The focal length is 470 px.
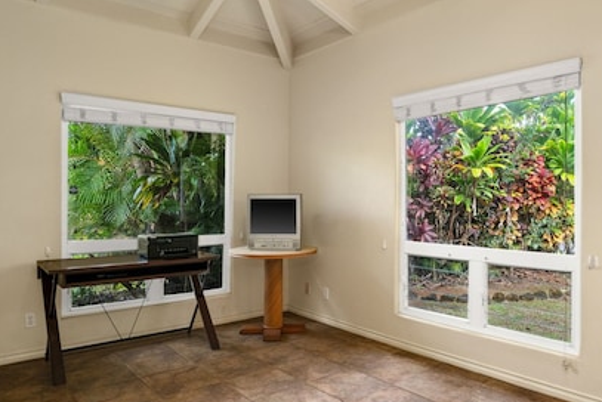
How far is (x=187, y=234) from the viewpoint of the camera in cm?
421

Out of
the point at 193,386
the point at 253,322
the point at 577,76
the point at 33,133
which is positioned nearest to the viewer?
the point at 577,76

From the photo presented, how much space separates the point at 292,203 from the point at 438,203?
1.37m

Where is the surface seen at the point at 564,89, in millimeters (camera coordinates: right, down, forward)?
(1619, -688, 2672)

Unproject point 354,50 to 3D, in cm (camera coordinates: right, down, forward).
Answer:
(51, -139, 428)

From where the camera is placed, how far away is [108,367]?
3.65 metres

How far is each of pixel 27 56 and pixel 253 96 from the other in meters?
1.90

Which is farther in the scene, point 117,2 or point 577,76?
point 117,2

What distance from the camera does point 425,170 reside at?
3712 mm

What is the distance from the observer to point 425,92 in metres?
3.55

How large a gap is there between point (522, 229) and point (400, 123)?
4.48 ft

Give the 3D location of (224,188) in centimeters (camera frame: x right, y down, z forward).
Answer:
(-74, -13, 479)

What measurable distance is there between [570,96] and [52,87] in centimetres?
379

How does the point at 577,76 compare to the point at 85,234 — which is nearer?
the point at 577,76

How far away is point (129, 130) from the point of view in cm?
431

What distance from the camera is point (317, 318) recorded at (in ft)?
15.6

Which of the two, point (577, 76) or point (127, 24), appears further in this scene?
point (127, 24)

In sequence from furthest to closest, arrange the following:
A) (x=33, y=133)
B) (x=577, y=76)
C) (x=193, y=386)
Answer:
(x=33, y=133) > (x=193, y=386) > (x=577, y=76)

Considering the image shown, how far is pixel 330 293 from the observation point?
4571 millimetres

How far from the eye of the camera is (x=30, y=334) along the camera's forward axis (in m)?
3.87

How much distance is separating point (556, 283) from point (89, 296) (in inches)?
143

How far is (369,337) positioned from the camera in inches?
162

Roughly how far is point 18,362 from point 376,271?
2805 millimetres
